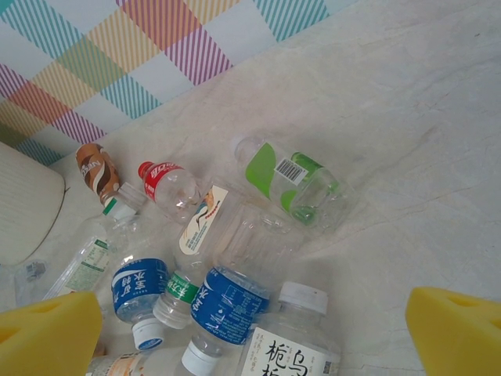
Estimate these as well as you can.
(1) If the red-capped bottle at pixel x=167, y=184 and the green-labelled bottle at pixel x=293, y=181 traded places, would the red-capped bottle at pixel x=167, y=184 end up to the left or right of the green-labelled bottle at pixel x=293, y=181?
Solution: right
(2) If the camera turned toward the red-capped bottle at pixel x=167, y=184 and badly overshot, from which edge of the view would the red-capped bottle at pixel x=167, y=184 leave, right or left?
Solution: right
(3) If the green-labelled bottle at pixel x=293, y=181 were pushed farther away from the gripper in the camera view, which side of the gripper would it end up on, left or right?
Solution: right
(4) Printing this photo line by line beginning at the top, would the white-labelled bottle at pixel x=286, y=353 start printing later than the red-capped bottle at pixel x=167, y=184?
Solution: yes
